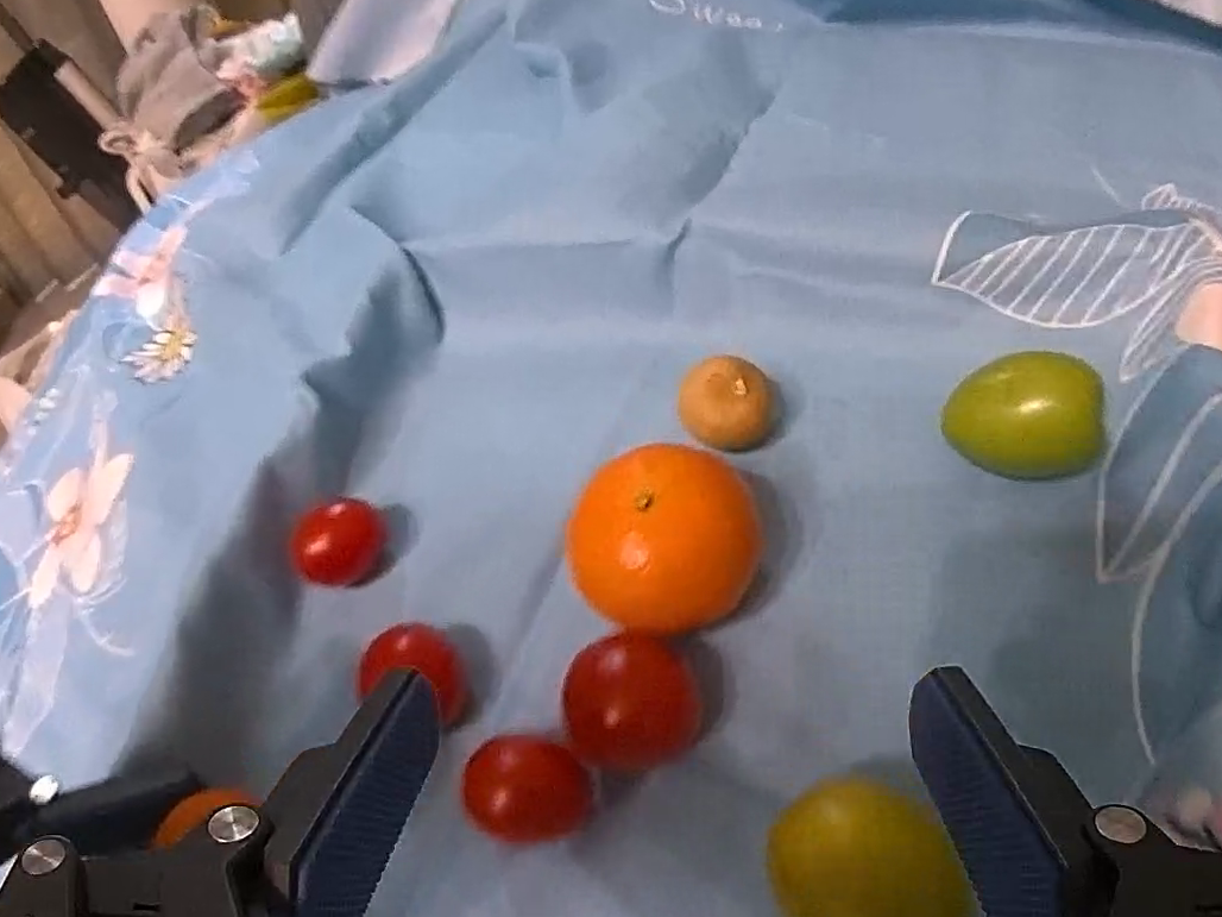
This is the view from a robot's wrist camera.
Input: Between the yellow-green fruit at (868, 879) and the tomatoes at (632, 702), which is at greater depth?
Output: tomatoes
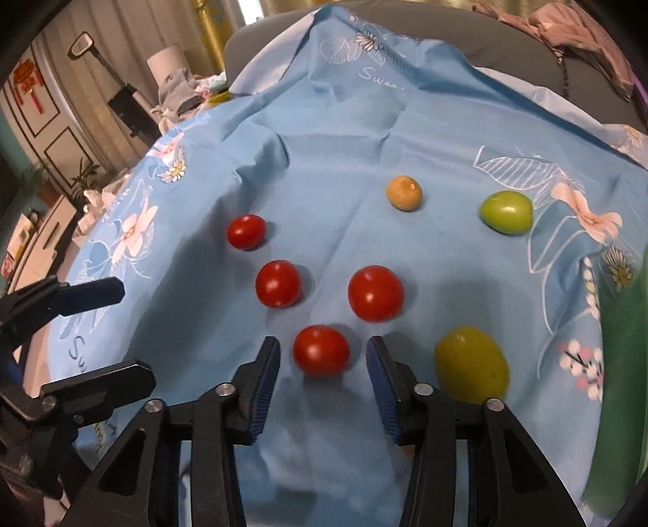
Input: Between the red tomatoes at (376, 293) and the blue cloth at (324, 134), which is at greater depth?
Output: blue cloth
